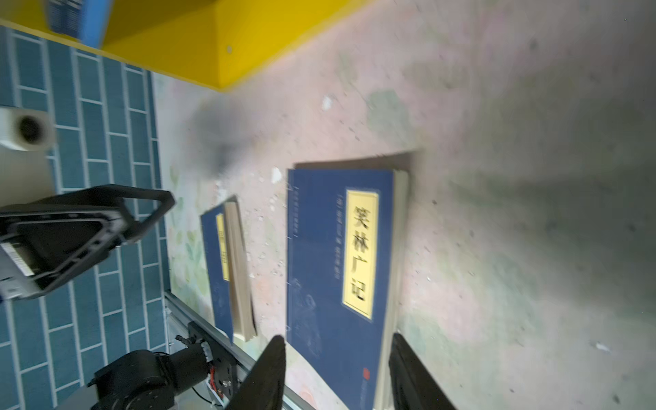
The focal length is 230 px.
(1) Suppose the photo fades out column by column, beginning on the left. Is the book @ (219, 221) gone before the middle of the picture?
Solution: yes
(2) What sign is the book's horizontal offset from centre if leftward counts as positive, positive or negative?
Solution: positive
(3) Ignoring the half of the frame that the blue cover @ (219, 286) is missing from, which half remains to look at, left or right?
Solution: left
